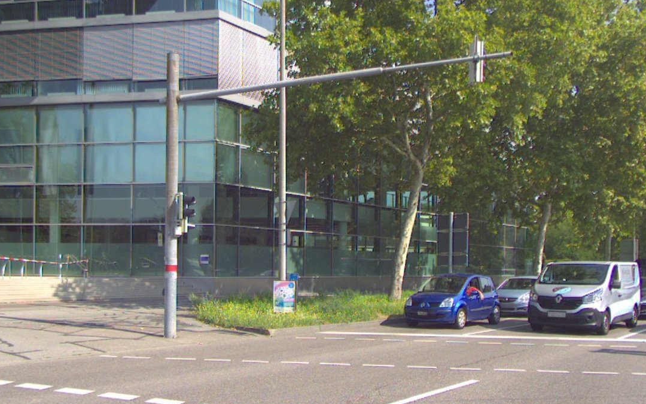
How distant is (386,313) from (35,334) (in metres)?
10.9

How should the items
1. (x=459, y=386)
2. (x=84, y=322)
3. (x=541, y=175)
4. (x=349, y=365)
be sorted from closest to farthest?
(x=459, y=386)
(x=349, y=365)
(x=84, y=322)
(x=541, y=175)

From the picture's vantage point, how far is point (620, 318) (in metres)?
19.2

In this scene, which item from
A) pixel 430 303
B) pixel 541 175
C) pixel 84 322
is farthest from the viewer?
pixel 541 175

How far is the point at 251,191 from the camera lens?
132ft

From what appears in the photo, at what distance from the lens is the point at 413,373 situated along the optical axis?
9048 mm

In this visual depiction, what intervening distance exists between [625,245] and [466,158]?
24492mm

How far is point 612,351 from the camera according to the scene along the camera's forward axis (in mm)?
12072

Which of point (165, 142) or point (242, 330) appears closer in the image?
point (165, 142)

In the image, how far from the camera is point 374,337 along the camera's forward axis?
44.3ft

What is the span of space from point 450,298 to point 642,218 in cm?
4570

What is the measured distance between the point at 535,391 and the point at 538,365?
229 cm

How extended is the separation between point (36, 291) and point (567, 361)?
18.3 metres

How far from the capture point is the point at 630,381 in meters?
8.97

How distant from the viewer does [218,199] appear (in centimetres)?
4362

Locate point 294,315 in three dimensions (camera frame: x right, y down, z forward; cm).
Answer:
(-77, 290, 1554)

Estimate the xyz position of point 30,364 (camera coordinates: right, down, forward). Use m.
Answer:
(-4.53, 2.40, 8.42)

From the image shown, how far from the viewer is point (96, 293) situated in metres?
22.8

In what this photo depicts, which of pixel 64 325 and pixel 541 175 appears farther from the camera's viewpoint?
pixel 541 175

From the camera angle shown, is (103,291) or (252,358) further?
(103,291)

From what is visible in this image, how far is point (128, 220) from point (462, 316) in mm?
17250

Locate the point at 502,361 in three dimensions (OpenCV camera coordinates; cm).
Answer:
(301, 261, 1035)

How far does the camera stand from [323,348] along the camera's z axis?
11472 mm
